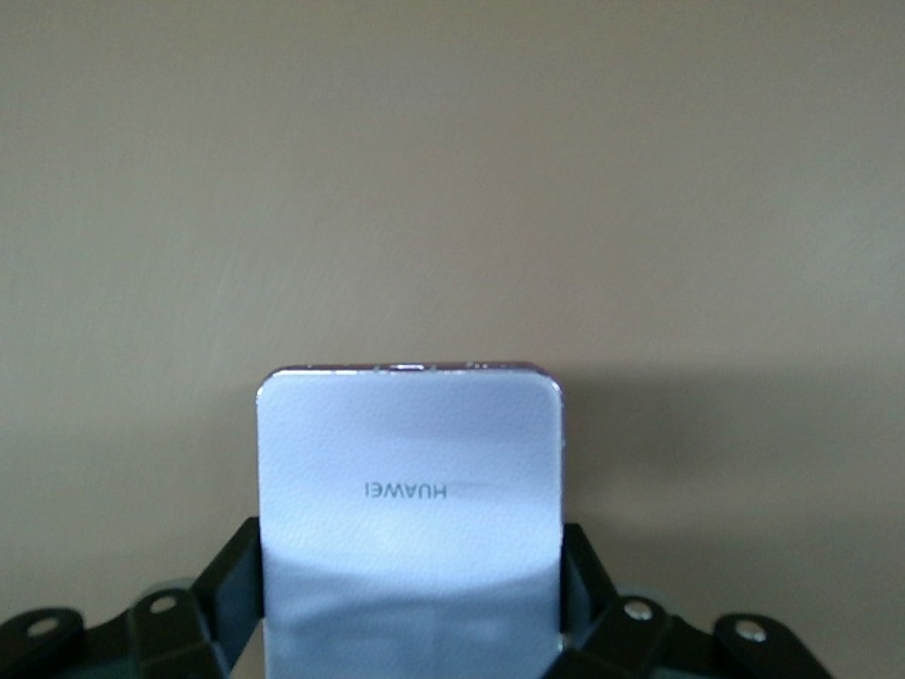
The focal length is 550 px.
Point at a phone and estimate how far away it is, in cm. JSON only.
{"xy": [410, 480], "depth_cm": 12.8}
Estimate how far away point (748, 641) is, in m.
0.096
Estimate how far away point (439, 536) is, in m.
0.128
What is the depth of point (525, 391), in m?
0.127
